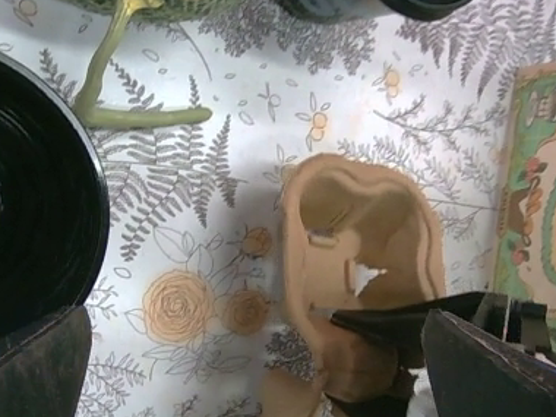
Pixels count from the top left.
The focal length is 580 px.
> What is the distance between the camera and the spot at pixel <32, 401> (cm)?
11.1
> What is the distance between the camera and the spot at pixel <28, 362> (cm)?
10.9
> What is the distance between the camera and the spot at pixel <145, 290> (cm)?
29.2
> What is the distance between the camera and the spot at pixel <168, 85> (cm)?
29.5
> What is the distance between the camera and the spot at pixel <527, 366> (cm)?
10.3
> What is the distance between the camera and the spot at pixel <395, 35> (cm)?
36.7
